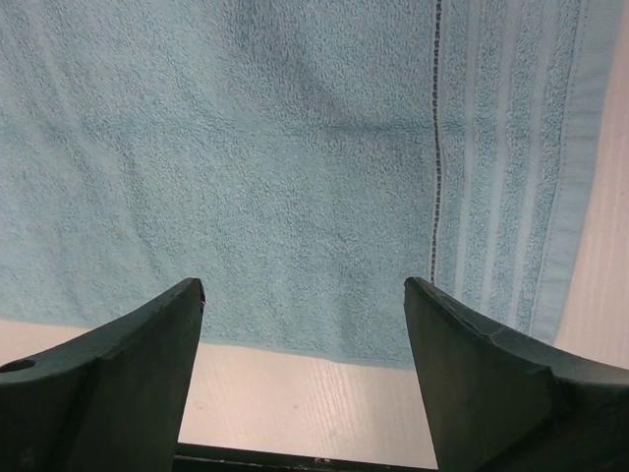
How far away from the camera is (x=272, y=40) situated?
21.0cm

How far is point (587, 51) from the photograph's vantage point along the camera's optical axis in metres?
0.180

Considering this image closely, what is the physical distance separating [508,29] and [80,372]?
0.202 m

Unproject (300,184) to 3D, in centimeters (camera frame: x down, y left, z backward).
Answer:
(-2.9, 0.8, -23.8)

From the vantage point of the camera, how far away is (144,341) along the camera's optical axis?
0.095 metres

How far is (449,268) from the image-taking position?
0.775 feet

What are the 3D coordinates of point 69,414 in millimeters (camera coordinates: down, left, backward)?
(28, 39, -66)

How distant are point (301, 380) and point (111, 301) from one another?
154 millimetres

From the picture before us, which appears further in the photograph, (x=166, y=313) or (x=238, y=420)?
(x=238, y=420)

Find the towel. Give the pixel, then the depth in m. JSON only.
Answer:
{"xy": [236, 147], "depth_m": 0.238}

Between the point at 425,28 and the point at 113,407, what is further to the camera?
the point at 425,28

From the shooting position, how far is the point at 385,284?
25.1cm

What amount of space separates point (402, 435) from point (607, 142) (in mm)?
221

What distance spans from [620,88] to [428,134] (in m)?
0.081

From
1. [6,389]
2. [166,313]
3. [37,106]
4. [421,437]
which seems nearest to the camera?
[6,389]

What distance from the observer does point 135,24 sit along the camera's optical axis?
22.4 centimetres

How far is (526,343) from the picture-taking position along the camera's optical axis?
88 millimetres

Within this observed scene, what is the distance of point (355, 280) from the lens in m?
0.255
